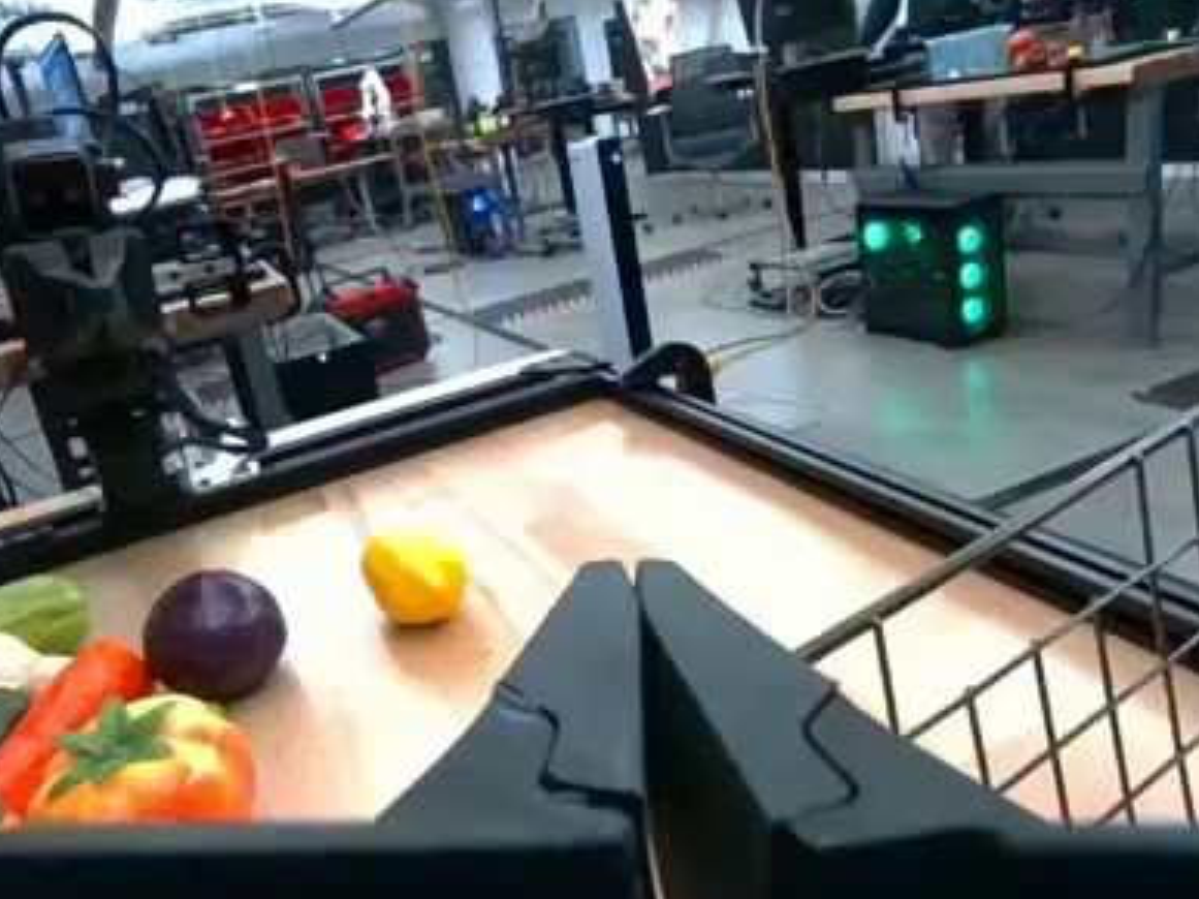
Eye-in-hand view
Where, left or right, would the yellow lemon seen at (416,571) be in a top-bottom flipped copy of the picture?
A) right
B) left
B
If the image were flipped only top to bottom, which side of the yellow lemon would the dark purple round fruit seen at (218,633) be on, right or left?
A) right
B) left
B
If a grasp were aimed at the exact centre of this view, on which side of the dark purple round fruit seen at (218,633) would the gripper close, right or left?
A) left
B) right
B
